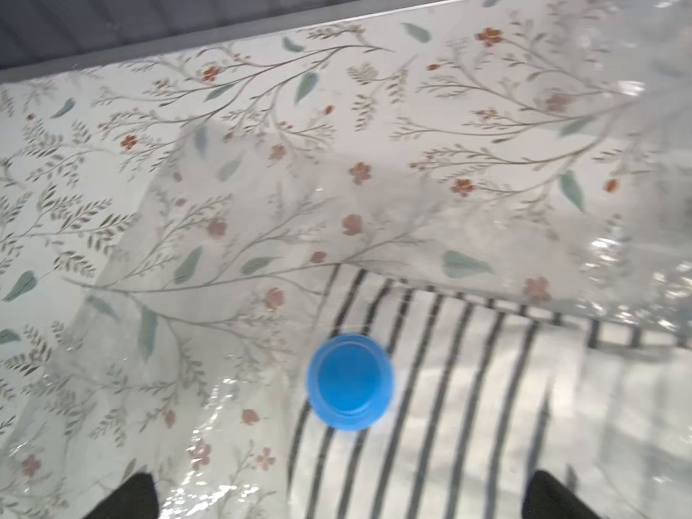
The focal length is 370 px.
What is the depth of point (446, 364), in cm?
22.9
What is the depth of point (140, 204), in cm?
31.1
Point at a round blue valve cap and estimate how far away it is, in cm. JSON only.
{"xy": [351, 371], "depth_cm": 21.0}
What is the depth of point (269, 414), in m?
0.241
